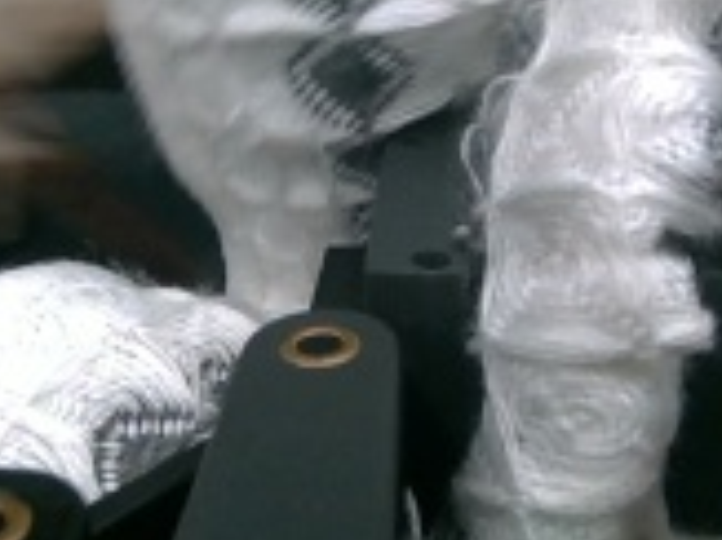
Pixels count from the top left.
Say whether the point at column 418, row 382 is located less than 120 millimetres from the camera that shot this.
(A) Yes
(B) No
A
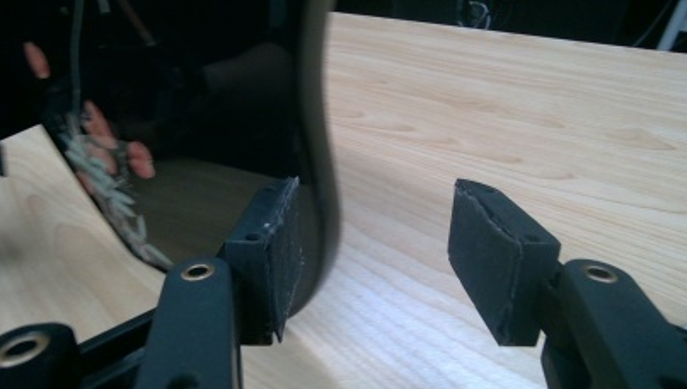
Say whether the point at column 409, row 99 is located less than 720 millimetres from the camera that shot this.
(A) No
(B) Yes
B
